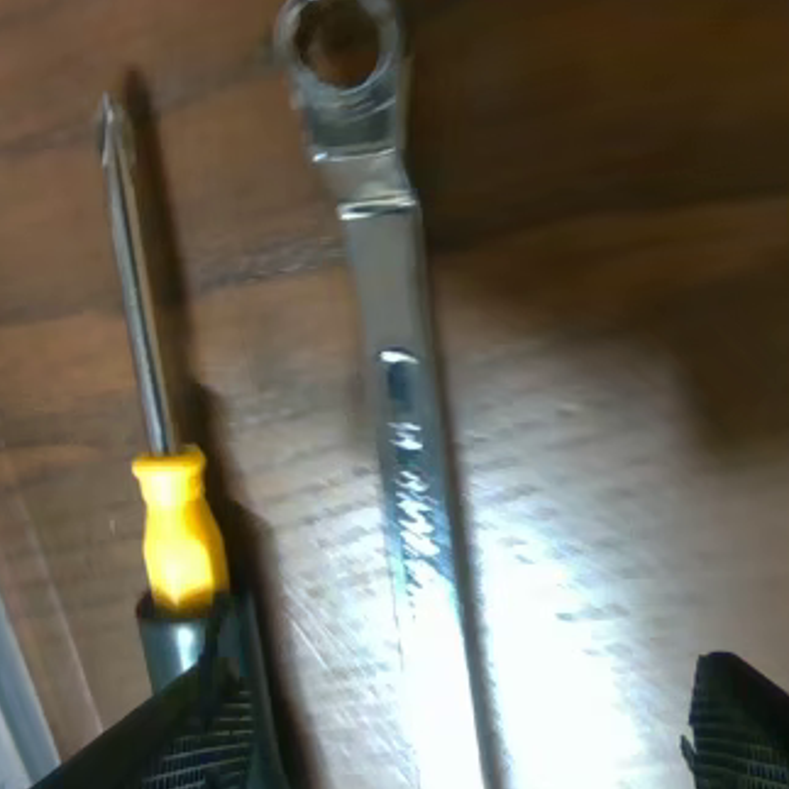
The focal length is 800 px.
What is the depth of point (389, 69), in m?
0.099
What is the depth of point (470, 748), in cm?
13.7
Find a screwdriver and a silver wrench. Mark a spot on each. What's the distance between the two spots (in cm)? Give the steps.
Screwdriver: pixel (184, 543), depth ≈ 11.9 cm
Silver wrench: pixel (352, 116), depth ≈ 10.2 cm
Gap in the image plane ≈ 6.4 cm
Depth gap = 11.9 − 10.2 = 1.7 cm
Straight-line distance = √(gap in the image plane² + depth gap²) = √(6.4² + 1.7²) = 6.6 cm
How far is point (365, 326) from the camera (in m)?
0.116
